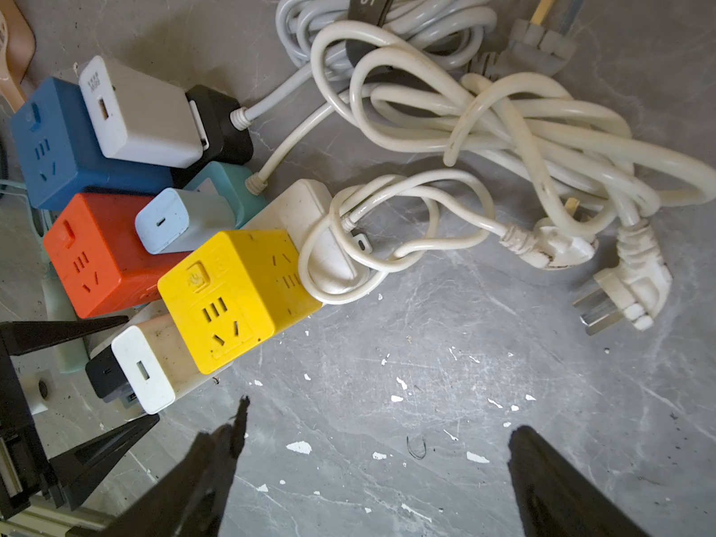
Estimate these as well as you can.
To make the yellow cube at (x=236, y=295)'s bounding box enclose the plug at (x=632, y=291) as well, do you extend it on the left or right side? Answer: Right.
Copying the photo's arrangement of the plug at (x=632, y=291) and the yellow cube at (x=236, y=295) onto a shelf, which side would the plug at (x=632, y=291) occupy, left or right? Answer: Right.
